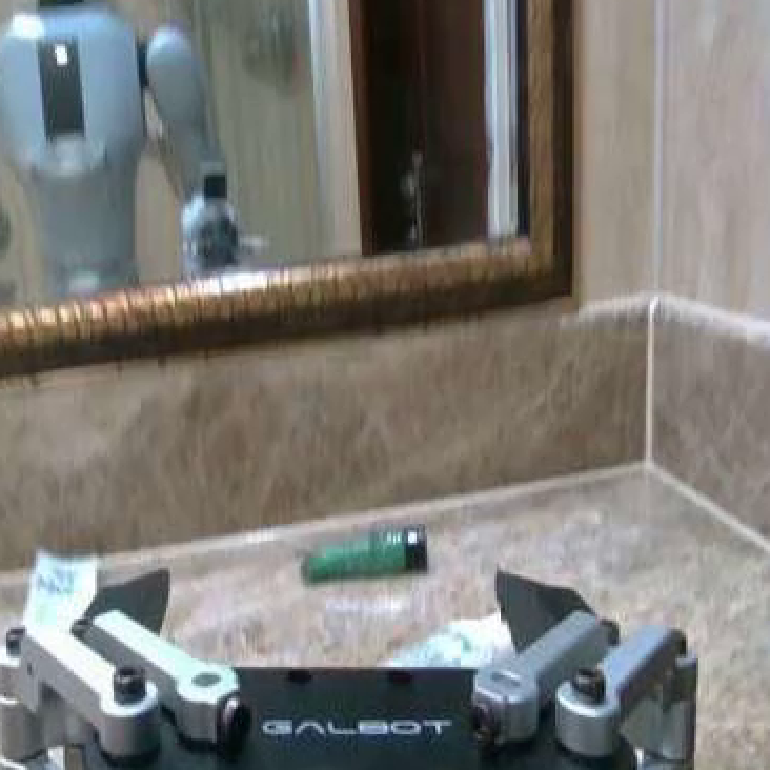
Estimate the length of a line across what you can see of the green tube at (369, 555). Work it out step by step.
Actual size: about 9.7 cm
Edges: (305, 562), (426, 549)
Apparent size = sqrt((426 - 305)^2 + (562 - 549)^2) = 122 px
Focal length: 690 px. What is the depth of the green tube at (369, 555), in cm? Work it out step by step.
Depth = focal length * actual size / apparent size = 690 * 9.7 / 122 = 54.9 cm
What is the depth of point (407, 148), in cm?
179.1
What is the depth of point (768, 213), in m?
0.516
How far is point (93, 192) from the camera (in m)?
1.358
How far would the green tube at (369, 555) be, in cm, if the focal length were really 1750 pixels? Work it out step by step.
Depth = focal length * actual size / apparent size = 1750 * 9.7 / 122 = 139.1 cm
